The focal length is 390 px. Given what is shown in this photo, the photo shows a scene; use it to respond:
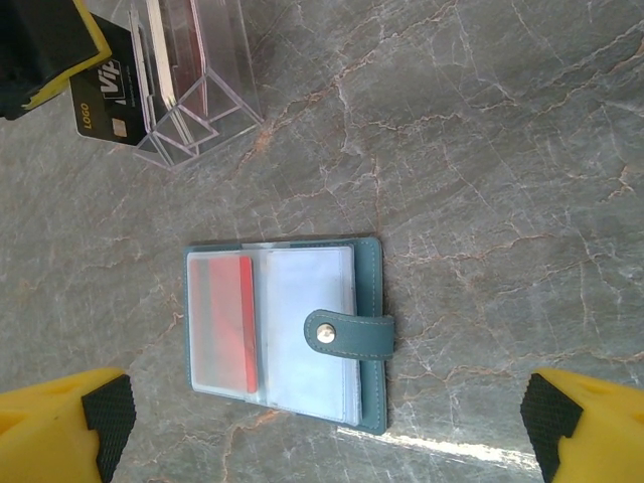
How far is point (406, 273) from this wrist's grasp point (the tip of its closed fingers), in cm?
11.9

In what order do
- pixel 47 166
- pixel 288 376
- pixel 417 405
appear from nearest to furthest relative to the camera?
pixel 417 405, pixel 288 376, pixel 47 166

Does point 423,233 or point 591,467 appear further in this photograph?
point 423,233

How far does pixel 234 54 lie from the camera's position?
0.766ft

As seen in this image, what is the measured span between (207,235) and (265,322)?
84 millimetres

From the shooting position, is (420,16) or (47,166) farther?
(47,166)

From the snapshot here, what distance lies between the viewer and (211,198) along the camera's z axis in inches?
11.09

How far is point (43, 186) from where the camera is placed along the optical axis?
42.4cm

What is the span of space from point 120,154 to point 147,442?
9.68 inches

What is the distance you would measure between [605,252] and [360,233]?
11.2cm

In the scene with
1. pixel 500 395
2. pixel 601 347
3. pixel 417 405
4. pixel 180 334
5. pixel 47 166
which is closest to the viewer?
pixel 601 347

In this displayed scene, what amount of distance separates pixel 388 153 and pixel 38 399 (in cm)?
17.8

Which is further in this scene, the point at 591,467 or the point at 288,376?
the point at 288,376

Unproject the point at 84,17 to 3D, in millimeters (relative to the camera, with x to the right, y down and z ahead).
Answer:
(-128, -117, 207)

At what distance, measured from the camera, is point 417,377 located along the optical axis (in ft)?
0.656

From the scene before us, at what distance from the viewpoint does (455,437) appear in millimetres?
190

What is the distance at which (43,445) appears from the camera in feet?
0.216

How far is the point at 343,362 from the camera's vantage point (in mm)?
211

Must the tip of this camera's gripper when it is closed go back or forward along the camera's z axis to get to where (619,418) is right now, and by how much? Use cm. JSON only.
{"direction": "back", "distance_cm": 2.7}

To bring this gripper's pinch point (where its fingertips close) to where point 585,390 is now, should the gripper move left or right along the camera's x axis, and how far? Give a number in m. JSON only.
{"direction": "right", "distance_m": 0.051}

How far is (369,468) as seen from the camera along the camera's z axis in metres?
0.214

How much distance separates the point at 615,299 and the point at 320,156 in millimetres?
159

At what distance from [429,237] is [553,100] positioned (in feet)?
0.266

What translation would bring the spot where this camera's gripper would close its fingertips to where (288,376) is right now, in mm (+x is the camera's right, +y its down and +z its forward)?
(-22, 46, 136)

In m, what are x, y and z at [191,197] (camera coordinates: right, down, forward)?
(-0.100, -0.030, 0.293)

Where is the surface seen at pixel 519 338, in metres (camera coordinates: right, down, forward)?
(0.087, 0.045, 0.175)

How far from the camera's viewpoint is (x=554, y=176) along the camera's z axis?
168mm
